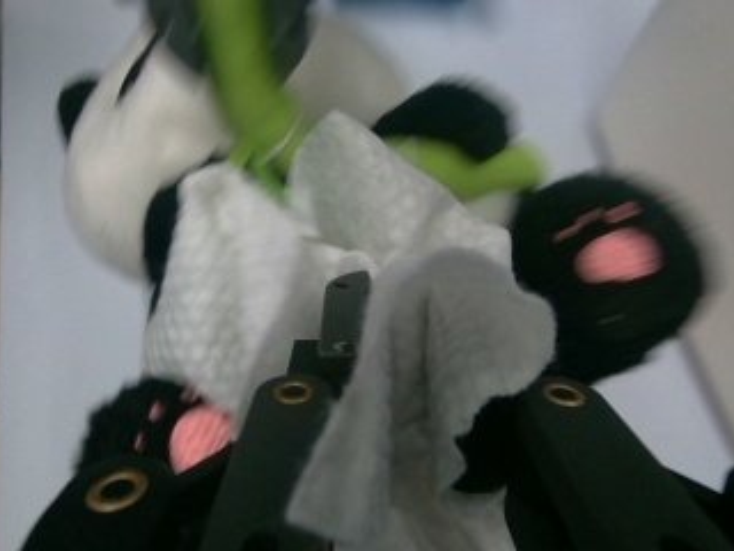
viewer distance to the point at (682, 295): 4.3 inches
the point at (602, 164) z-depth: 11.8 inches
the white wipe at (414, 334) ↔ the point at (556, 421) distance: 1.0 inches
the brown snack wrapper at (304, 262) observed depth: can't see any brown snack wrapper
